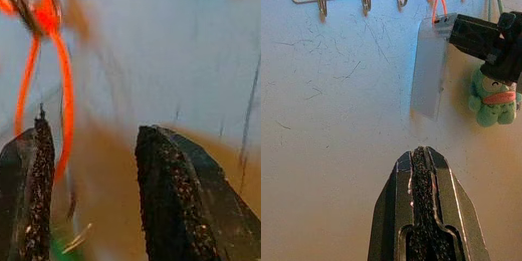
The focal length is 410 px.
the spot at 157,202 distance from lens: 92 mm
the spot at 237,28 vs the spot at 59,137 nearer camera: The spot at 237,28
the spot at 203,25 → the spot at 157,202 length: 47 mm
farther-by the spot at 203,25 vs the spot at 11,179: 26 mm
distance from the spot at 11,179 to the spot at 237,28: 66 mm
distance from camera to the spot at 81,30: 115 mm
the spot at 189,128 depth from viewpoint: 115 mm
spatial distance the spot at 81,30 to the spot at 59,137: 34 mm
